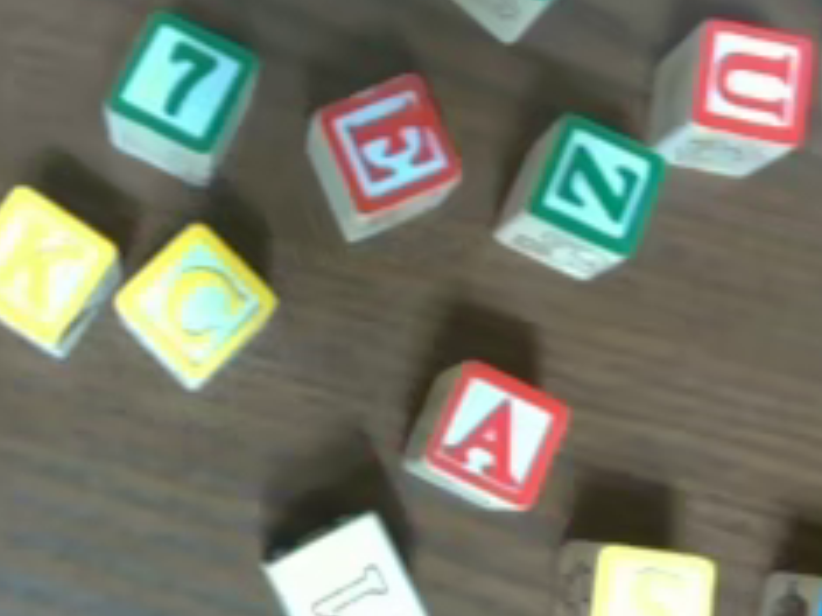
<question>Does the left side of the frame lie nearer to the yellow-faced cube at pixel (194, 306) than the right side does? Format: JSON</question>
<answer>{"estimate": "yes"}</answer>
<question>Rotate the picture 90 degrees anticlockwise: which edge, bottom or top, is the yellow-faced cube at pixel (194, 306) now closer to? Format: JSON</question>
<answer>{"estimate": "bottom"}</answer>
